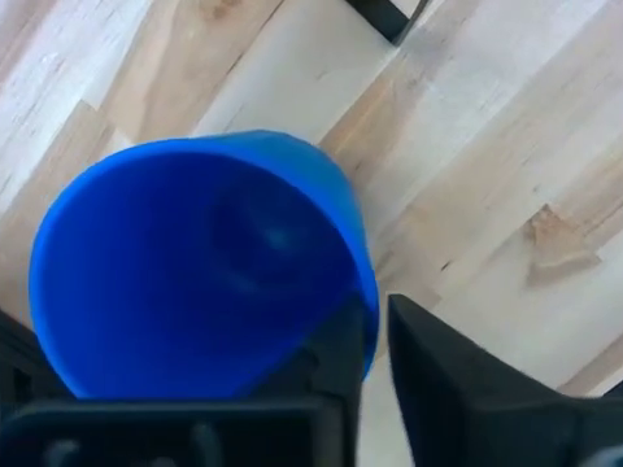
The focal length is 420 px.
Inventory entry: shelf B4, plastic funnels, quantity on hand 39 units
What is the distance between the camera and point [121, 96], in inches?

7.3 inches

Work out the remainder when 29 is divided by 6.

The remainder is 5.

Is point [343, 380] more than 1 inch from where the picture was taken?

yes

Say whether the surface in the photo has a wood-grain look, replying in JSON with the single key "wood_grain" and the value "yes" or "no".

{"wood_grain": "yes"}

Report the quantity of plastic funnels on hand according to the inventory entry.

There are 39 units of plastic funnels on hand.

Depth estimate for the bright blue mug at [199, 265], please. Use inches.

7.0 inches

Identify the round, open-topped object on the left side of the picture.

It is a blue cup.

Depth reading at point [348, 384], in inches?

2.4 inches

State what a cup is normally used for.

Holding drinks

